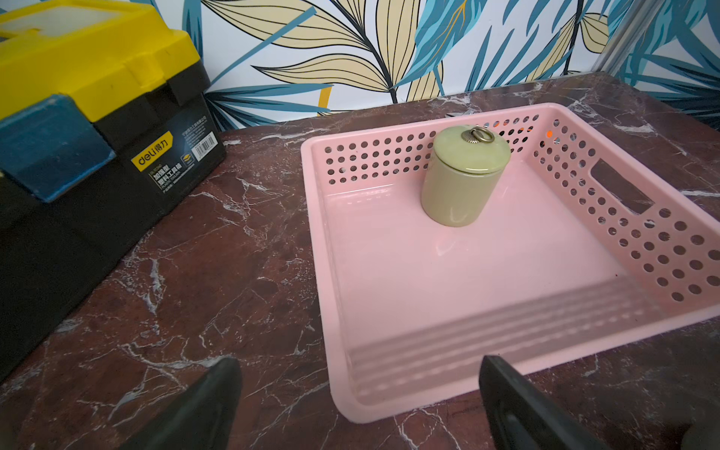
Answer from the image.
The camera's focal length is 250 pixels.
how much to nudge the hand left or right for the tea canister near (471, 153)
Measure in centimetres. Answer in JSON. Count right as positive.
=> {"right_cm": 11.3}
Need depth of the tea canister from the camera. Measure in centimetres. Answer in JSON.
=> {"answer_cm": 25.4}
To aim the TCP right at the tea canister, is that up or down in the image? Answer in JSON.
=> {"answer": "up"}
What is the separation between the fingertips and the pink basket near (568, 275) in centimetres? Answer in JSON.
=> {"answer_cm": 29.2}
